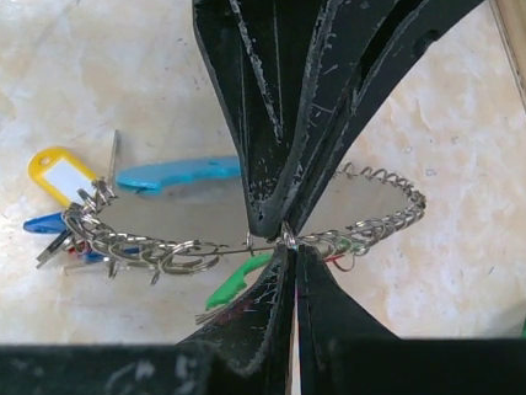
Operator: When packing items in order from the camera's right side to its left side, would the gripper be packed before the yellow-tagged key located at (57, 170)?
Robot: Yes
Operator: Which gripper side, left or right, should face away from the yellow-tagged key located at (57, 170) for a sideways push, as the camera sees it?
Robot: Right
